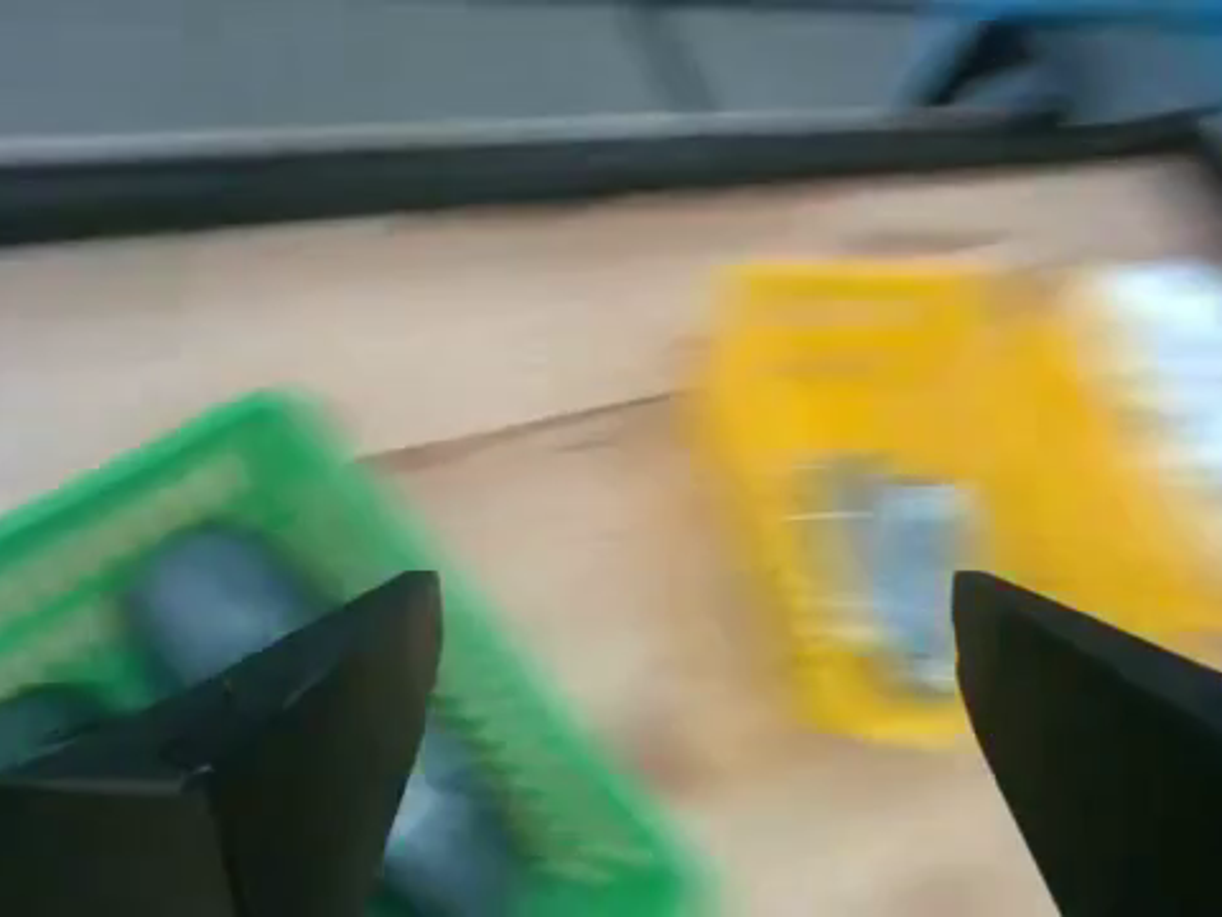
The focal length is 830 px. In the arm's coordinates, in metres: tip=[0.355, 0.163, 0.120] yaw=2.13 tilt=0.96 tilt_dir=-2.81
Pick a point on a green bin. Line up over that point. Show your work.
Green bin: pixel (92, 589)
Spot straight below the gripper: (549, 776)
Offset right in the image ≈ -0.104 m
Offset up in the image ≈ 0.030 m
Image right, in the arm's axes = (cos(yaw), sin(yaw)) = (cos(2.13), sin(2.13)) = (-0.531, 0.848)
Image up, in the arm's axes = (-sin(yaw), cos(yaw)) = (-0.848, -0.531)
Move = offset right * image right + offset up * image up = -0.104 * (-0.531, 0.848) + 0.030 * (-0.848, -0.531) = (0.030, -0.104) m
Goal = tip + move = (0.355, 0.163) + (0.030, -0.104) = (0.385, 0.059) m
Length of the move = sqrt(0.030^2 + (-0.104)^2) = 0.108 m
Lined up before the move (within 0.02 m)? 0.108 >= 0.02, so no
